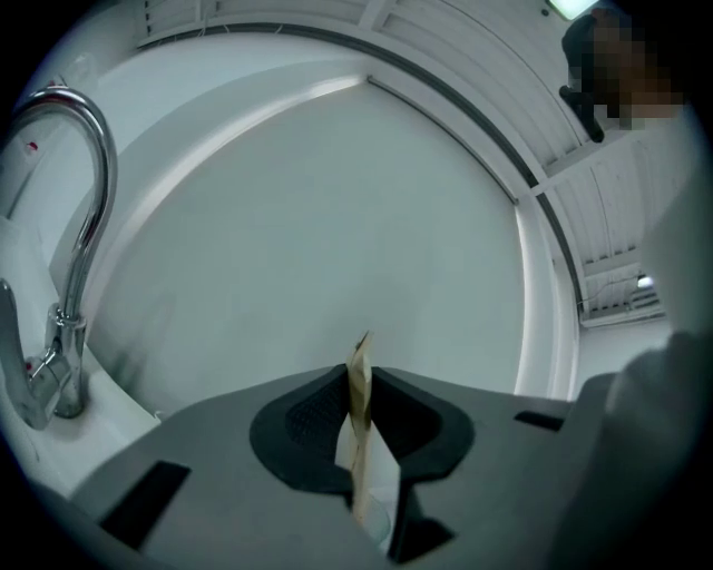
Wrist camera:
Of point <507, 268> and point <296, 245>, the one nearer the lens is point <296, 245>.
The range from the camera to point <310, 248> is 352 mm.
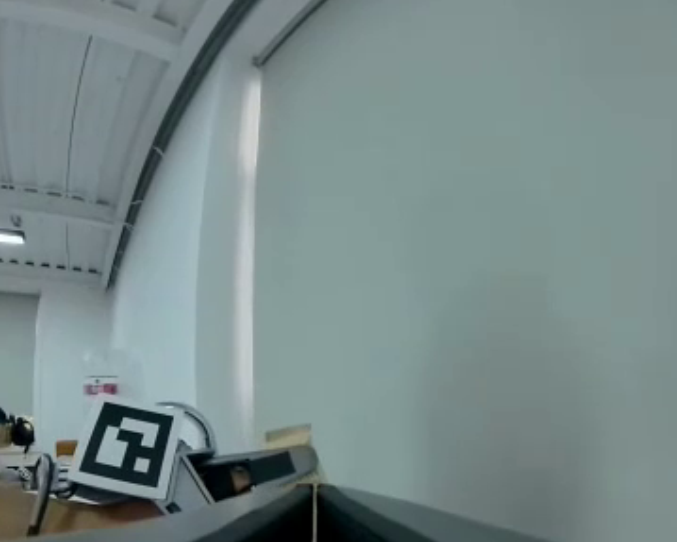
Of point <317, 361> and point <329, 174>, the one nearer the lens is point <317, 361>.
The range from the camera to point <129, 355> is 1329 mm.
